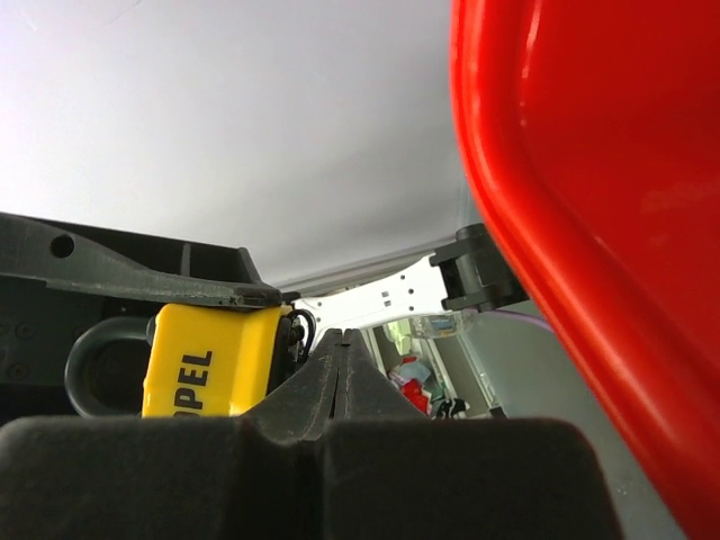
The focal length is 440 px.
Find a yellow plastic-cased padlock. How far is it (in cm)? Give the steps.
Pixel: (210, 357)
Endpoints: (150, 360), (270, 364)
Size in pixels = sqrt((270 - 150)^2 + (364 - 360)^2) = 120 px
Physical size ≈ 3.2 cm
Depth = focal length * physical size / size in pixels = 440 * 3.2 / 120 = 11.7 cm
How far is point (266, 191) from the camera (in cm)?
68.8
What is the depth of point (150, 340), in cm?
12.7
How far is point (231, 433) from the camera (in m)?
0.04
